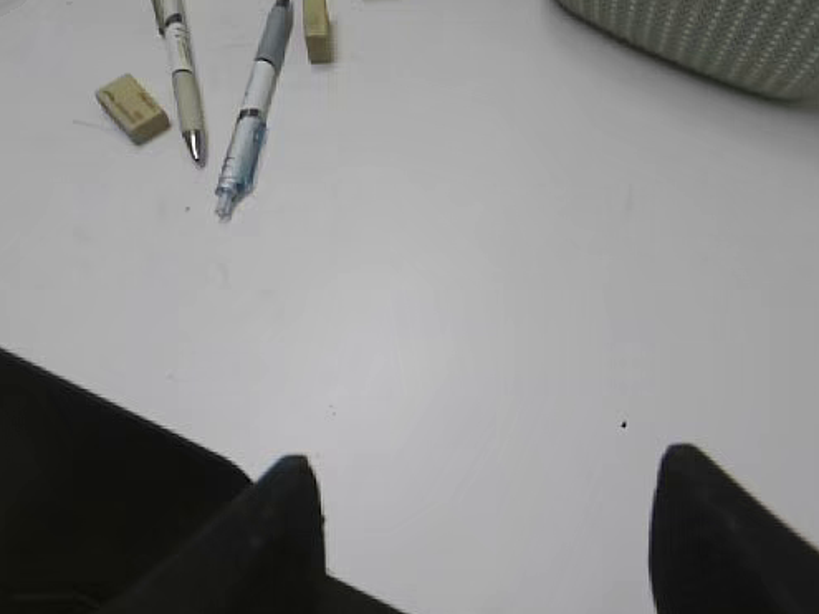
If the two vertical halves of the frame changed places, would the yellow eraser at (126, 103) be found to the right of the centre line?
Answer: Yes
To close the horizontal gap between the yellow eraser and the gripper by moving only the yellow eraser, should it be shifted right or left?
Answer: Right
